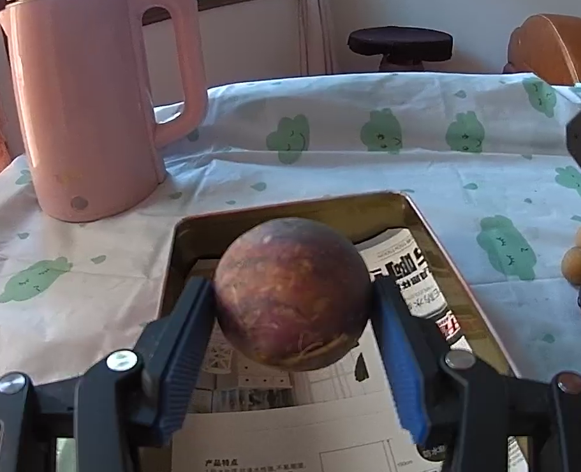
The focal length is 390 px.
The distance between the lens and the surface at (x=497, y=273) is 23.5 centimetres.
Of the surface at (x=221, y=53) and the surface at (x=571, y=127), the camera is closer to the surface at (x=571, y=127).
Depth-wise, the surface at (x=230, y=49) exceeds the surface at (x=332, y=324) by 149.8 centimetres.
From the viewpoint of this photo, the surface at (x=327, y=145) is 38.9 centimetres away.
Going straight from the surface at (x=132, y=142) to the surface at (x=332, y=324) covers 29.0 centimetres.
